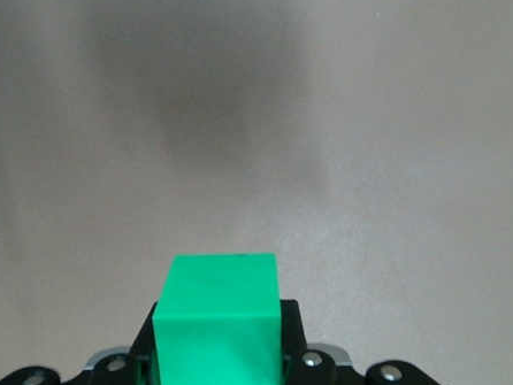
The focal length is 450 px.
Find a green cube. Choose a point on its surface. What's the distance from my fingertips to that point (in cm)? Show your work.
Where the fingertips would meet: pixel (225, 323), depth ≈ 16.4 cm
Green cube: pixel (217, 312), depth ≈ 12.0 cm
Ahead = object depth - fingertip depth = 12.0 - 16.4 = -4.4 cm
Right of the fingertips ≈ 0.1 cm
Down from the fingertips ≈ -1.9 cm
Total distance = √(ahead² + right² + down²) = √((-4.4)² + 0.1² + (-1.9)²) = 4.8 cm
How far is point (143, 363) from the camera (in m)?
0.121
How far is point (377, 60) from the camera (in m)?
0.282
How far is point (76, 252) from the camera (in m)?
0.298
